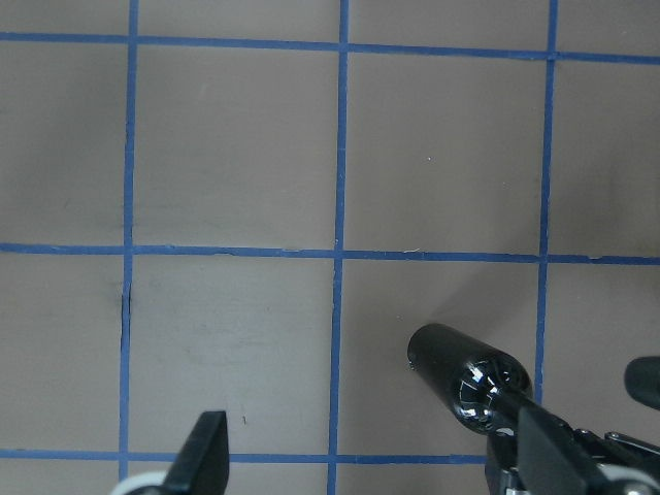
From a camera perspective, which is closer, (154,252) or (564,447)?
(564,447)

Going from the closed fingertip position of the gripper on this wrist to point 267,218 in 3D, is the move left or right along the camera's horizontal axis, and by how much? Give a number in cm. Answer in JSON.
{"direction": "left", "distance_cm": 8.9}

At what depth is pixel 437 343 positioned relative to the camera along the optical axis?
1.595 feet

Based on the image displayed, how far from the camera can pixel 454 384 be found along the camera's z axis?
1.353ft

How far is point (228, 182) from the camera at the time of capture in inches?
21.60

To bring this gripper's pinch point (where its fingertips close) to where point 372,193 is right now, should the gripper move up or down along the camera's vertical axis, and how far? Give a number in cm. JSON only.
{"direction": "up", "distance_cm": 12.0}

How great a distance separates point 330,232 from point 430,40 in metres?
0.251

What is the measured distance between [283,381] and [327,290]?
0.117m

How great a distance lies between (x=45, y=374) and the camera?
0.543m

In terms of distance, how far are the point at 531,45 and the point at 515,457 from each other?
47.1 centimetres

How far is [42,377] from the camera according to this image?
21.38 inches

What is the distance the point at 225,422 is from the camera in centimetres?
14.4

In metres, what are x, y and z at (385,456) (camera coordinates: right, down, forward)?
(0.059, 0.245, 0.557)

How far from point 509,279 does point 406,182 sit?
0.167 meters

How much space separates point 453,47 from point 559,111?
146 millimetres

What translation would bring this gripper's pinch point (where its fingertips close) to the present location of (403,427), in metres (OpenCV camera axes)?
(0.069, 0.153, 0.397)

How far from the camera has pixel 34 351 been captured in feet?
1.780

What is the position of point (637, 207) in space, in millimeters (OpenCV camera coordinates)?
(359, -46, 564)

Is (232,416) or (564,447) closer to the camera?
(564,447)

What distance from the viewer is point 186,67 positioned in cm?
54.5

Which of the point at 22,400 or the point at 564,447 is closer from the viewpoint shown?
the point at 564,447

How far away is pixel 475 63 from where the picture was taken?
0.555 m

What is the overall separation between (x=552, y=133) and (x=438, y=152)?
13.6 cm

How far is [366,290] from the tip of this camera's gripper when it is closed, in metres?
0.396

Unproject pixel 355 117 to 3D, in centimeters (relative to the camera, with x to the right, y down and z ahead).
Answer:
(2.4, -15.0, 55.2)
